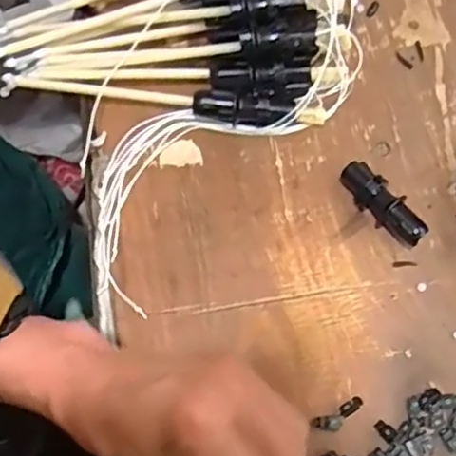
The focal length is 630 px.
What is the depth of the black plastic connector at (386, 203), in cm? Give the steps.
Edges: (344, 167), (419, 241)
Real span ≈ 6.9 cm
Span in pixels = sqrt((419 - 344)^2 + (241 - 167)^2) = 105 px
Distance = focal length * real span / span in pixels = 630 * 6.9 / 105 = 41.4 cm
